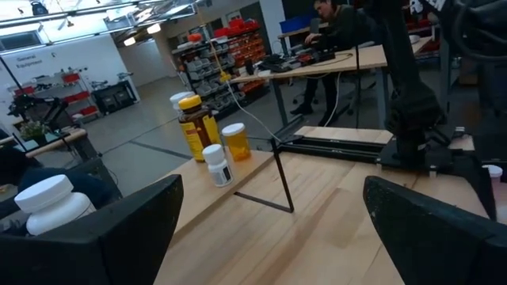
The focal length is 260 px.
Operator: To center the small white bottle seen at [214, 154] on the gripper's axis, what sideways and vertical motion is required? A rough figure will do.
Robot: 78 millimetres to the left / 103 millimetres down
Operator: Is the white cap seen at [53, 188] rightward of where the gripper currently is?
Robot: no
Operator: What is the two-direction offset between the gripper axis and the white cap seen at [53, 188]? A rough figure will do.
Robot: 241 millimetres to the left / 90 millimetres down
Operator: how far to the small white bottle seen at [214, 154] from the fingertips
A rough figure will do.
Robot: about 321 millimetres
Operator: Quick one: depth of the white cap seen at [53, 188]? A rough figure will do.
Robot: about 289 millimetres
